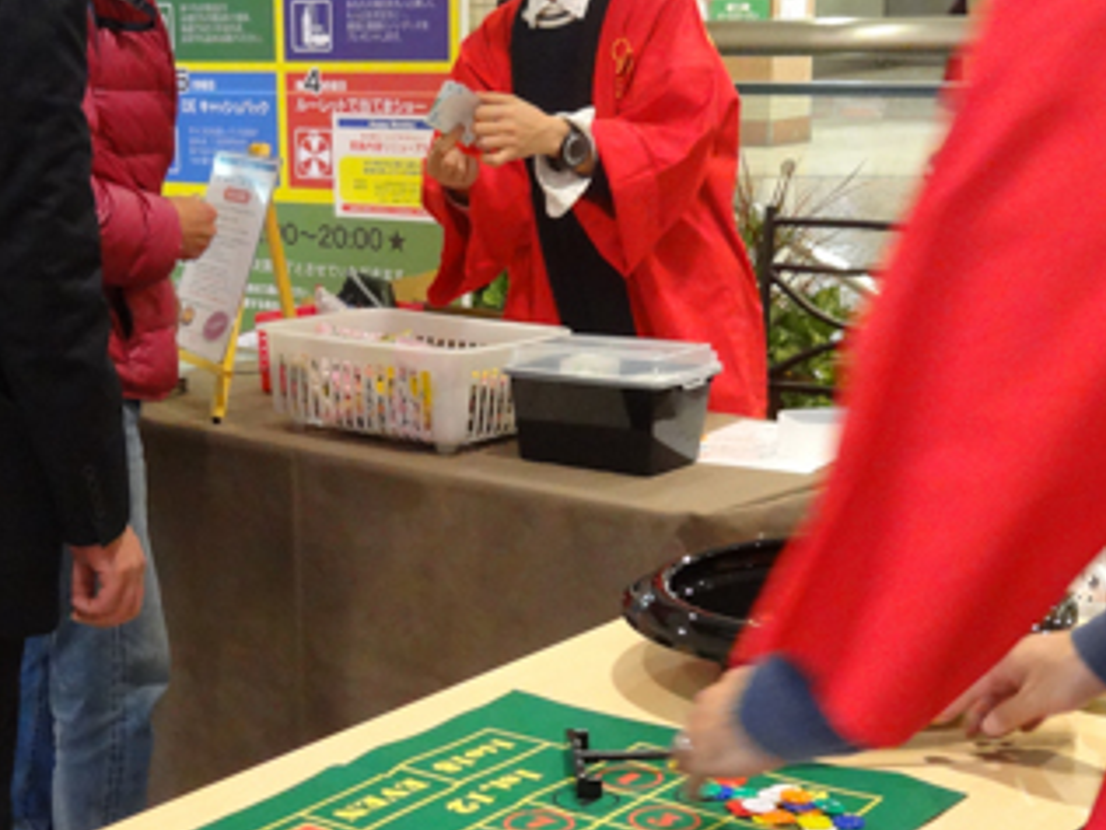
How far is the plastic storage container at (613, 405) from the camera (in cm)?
256.8
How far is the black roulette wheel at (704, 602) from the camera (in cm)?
196.4
